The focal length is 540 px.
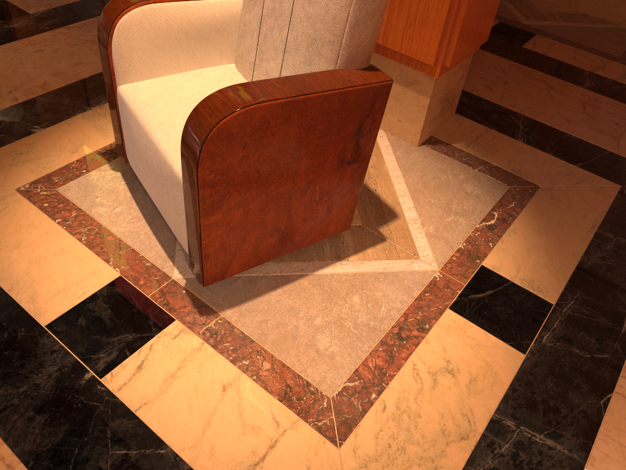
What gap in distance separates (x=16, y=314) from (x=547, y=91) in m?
2.49

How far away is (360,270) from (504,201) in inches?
27.2

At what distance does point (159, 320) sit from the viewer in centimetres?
148

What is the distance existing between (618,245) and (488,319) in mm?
660

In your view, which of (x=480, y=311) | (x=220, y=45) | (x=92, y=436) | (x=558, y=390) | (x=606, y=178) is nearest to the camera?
(x=92, y=436)

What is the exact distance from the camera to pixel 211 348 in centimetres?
143

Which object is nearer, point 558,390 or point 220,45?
point 558,390

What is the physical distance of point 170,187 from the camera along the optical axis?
1.47m

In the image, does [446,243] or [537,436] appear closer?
[537,436]

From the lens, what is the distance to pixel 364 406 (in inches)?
53.1

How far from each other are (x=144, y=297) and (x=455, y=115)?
1.60 metres

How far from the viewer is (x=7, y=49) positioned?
2.50 m

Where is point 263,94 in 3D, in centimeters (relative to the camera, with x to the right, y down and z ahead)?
(-12, -28, 126)

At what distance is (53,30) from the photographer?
2.68 meters

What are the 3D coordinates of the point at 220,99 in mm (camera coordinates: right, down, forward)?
(-211, -260, 1240)

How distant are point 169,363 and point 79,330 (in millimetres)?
266

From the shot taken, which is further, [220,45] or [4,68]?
[4,68]

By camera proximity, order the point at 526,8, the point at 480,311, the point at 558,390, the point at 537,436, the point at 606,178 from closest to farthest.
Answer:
the point at 537,436 → the point at 558,390 → the point at 480,311 → the point at 606,178 → the point at 526,8

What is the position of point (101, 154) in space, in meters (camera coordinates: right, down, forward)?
(-0.78, -0.22, 1.99)

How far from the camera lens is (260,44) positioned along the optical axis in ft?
5.38

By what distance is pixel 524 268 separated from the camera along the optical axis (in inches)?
69.3

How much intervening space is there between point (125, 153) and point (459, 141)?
1337 millimetres

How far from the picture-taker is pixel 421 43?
1.94 m
